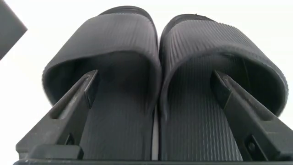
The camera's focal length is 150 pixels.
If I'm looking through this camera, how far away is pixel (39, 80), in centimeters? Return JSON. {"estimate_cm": 20}
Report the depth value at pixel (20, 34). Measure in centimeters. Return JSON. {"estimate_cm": 24}
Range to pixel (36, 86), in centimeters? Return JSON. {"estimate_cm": 20}
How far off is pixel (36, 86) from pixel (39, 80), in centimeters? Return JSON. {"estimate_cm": 1}
